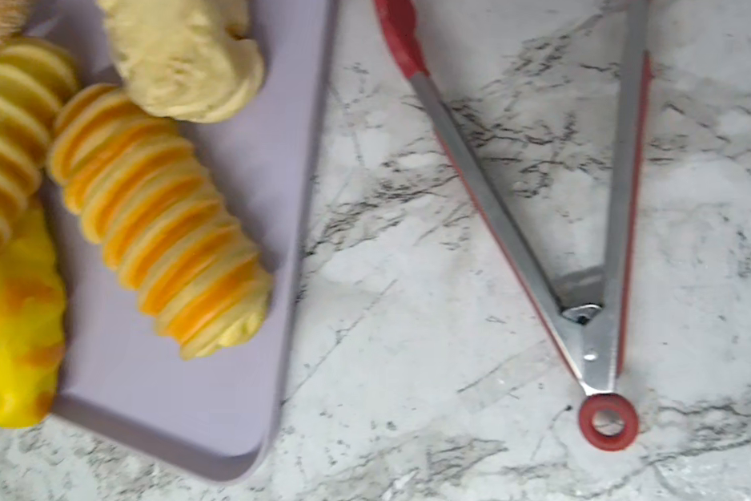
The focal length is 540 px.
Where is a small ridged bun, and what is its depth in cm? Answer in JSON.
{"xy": [138, 190], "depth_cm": 25.2}
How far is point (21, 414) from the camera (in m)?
0.290
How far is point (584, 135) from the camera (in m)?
0.227
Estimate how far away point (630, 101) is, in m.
0.217
